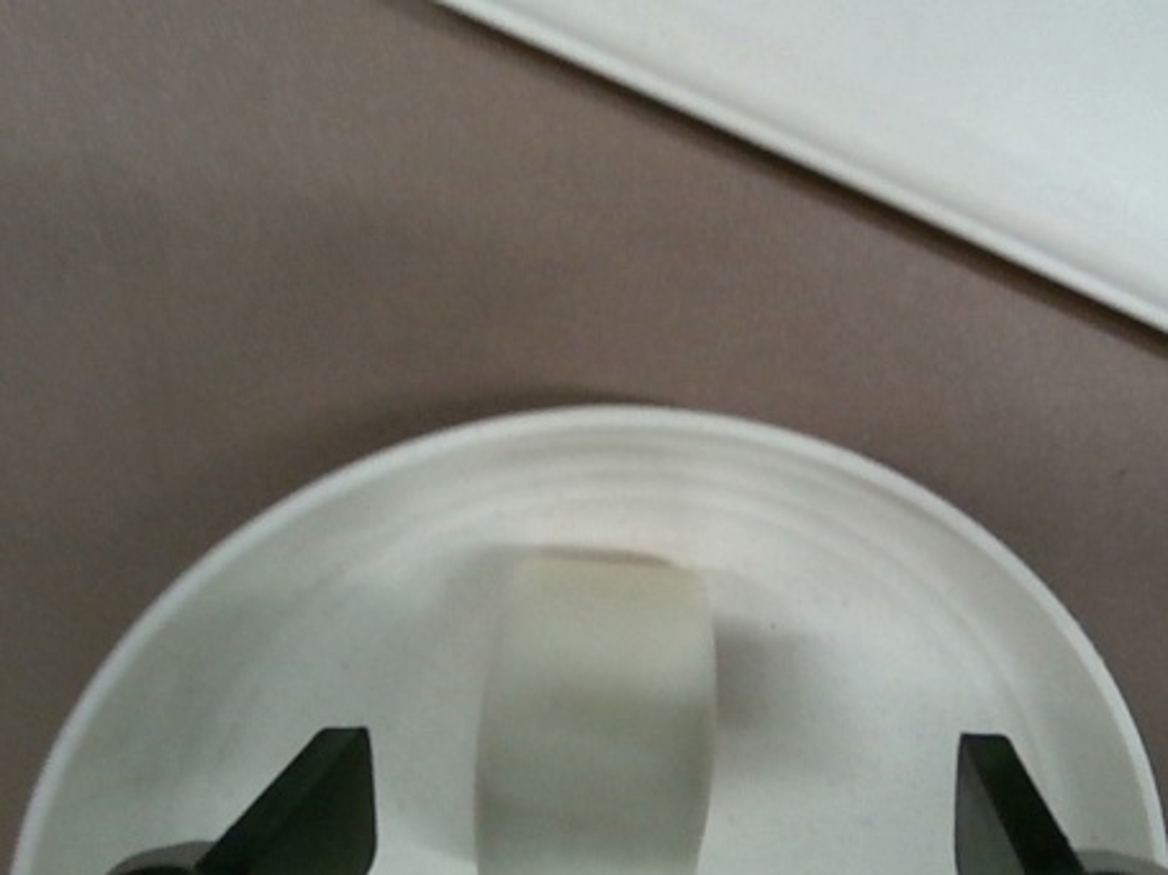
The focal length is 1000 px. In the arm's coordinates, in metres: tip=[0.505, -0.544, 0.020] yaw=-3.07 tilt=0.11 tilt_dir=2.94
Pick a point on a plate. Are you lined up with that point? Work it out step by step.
Plate: at (281, 640)
Spot straight below the gripper: (664, 792)
Offset right in the picture ≈ -0.064 m
Offset up in the picture ≈ 0.026 m
Picture right, in the arm's axes = (cos(yaw), sin(yaw)) = (cos(-3.07), sin(-3.07)) = (-0.997, -0.072)
Picture up, in the arm's axes = (-sin(yaw), cos(yaw)) = (0.072, -0.997)
Move = offset right × picture right + offset up × picture up = -0.064 × (-0.997, -0.072) + 0.026 × (0.072, -0.997) = (0.066, -0.021) m
Goal = tip + move = (0.505, -0.544) + (0.066, -0.021) = (0.571, -0.565) m
Length of the move = √(0.066² + (-0.021)²) = 0.069 m
Lined up (within 0.02 m)? 0.069 ≥ 0.02, so no
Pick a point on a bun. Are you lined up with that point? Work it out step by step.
Bun: at (589, 742)
Spot straight below the gripper: (664, 792)
Offset right in the picture ≈ -0.011 m
Offset up in the picture ≈ 0.018 m
Picture right, in the arm's axes = (cos(yaw), sin(yaw)) = (cos(-3.07), sin(-3.07)) = (-0.997, -0.072)
Picture up, in the arm's axes = (-sin(yaw), cos(yaw)) = (0.072, -0.997)
Move = offset right × picture right + offset up × picture up = -0.011 × (-0.997, -0.072) + 0.018 × (0.072, -0.997) = (0.012, -0.017) m
Goal = tip + move = (0.505, -0.544) + (0.012, -0.017) = (0.517, -0.561) m
Length of the move = √(0.012² + (-0.017)²) = 0.021 m
Lined up (within 0.02 m)? 0.021 ≥ 0.02, so no
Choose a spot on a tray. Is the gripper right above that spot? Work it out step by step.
Tray: at (1002, 24)
Spot straight below the gripper: (664, 792)
Offset right in the picture ≈ 0.063 m
Offset up in the picture ≈ 0.128 m
Picture right, in the arm's axes = (cos(yaw), sin(yaw)) = (cos(-3.07), sin(-3.07)) = (-0.997, -0.072)
Picture up, in the arm's axes = (-sin(yaw), cos(yaw)) = (0.072, -0.997)
Move = offset right × picture right + offset up × picture up = 0.063 × (-0.997, -0.072) + 0.128 × (0.072, -0.997) = (-0.054, -0.132) m
Goal = tip + move = (0.505, -0.544) + (-0.054, -0.132) = (0.451, -0.676) m
Length of the move = √((-0.054)² + (-0.132)²) = 0.143 m
Lined up (within 0.02 m)? 0.143 ≥ 0.02, so no
